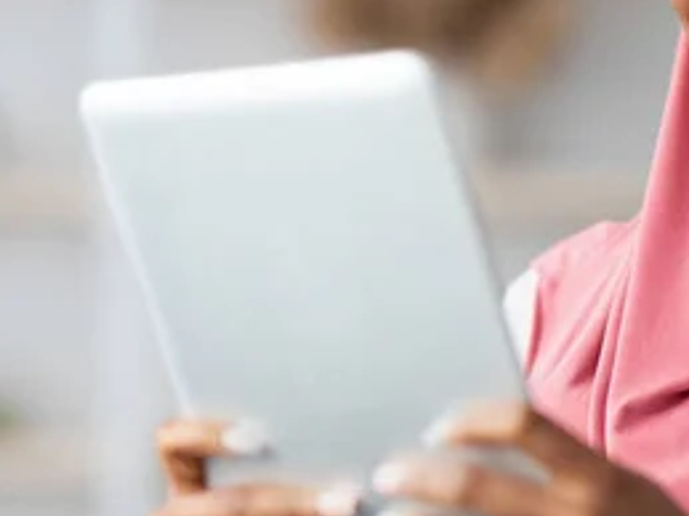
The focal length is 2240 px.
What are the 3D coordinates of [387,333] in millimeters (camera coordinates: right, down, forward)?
(20, 36, 1074)

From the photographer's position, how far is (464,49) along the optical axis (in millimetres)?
3800

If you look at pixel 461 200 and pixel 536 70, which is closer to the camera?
pixel 461 200

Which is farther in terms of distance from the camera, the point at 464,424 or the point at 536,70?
the point at 536,70

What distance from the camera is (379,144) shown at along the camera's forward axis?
1.04 metres

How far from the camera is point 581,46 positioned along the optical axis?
3.94 metres

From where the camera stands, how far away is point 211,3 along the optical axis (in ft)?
12.9

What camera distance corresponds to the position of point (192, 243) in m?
1.14

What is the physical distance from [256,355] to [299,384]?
3 cm

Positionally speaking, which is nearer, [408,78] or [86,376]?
[408,78]

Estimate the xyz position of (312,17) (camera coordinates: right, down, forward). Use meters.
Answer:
(-0.05, -0.41, 3.81)

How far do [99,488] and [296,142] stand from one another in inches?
108

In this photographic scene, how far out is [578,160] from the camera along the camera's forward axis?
3.95m

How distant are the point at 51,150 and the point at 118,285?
36 cm

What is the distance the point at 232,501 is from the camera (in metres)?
1.14

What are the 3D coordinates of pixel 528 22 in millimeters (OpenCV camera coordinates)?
(311, -399, 3785)

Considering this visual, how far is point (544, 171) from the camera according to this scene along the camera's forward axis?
393 centimetres

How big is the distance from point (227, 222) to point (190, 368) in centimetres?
9

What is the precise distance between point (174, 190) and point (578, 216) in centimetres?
268

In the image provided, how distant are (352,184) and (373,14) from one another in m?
2.74

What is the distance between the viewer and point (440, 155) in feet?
3.37
